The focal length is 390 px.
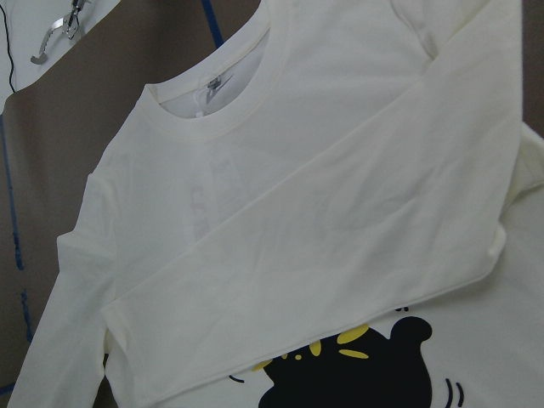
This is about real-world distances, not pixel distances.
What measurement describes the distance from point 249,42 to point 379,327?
29.4 cm

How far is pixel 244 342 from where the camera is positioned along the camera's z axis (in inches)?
14.16

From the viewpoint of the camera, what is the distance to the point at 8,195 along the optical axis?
1.909ft

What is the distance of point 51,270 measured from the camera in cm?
51.3

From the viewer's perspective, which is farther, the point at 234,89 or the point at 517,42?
the point at 234,89

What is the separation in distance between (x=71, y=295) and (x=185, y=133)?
0.823 ft

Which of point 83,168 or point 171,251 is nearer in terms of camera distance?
point 171,251

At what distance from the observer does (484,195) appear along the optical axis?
0.872 feet

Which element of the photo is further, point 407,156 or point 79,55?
point 79,55

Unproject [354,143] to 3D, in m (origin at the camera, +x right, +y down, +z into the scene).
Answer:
(0.068, -0.050, 0.329)

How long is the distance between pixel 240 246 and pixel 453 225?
0.19 meters

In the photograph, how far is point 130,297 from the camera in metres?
0.43

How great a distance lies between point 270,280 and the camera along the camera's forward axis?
0.35 m

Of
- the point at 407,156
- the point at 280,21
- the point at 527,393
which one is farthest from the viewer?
the point at 280,21

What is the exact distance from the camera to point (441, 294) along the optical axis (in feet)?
0.93

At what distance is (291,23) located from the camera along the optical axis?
1.223ft

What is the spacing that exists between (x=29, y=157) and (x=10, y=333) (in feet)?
0.81

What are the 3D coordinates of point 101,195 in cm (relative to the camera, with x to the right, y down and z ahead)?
(-20.8, -0.9, 47.8)

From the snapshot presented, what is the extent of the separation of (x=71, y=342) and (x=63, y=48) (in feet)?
1.81

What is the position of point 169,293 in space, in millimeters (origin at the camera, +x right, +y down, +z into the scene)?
(-107, 94, 408)

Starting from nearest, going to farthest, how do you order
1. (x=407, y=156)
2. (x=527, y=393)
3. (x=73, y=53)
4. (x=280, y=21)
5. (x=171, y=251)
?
(x=527, y=393), (x=407, y=156), (x=280, y=21), (x=171, y=251), (x=73, y=53)

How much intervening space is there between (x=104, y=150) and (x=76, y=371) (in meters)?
0.26

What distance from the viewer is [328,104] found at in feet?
1.13
